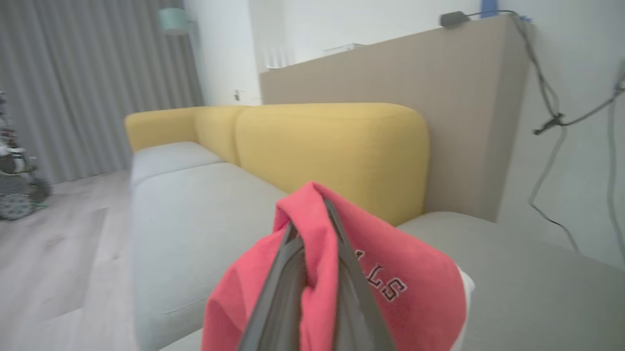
The camera sees the garment at 405,292 at a depth of 0.13 m.
The camera sees point 488,140 at a depth of 0.67 m.
The camera sees point 246,102 at a depth of 2.03 m.
The camera sees point 236,142 at a depth of 1.55 m.
The camera sees point 411,68 at a depth of 0.80 m.
